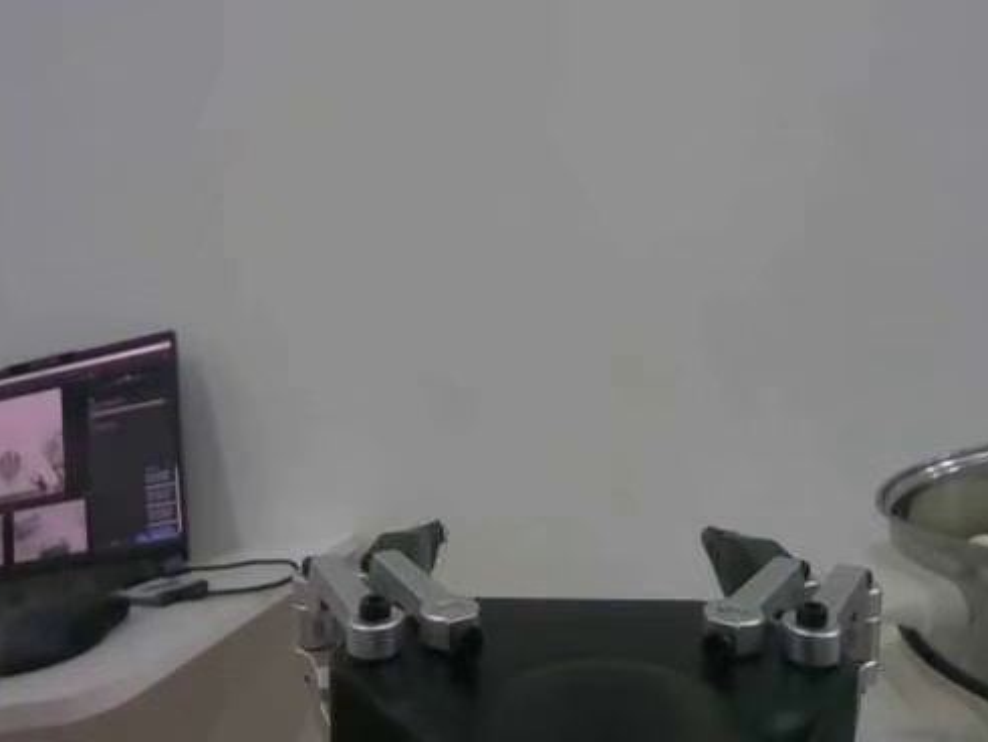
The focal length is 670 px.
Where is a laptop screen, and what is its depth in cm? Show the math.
Position in the image: (45, 448)
Edges: (30, 360), (63, 570)
Span in pixels = sqrt((63 - 30)^2 + (570 - 360)^2) = 213 px
Physical span: about 24.9 cm
Distance from the camera = focal length * physical span / span in pixels = 670 * 24.9 / 213 = 78.3 cm
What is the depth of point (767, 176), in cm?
64.3
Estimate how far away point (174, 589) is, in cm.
56.3
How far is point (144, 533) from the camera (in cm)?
72.1
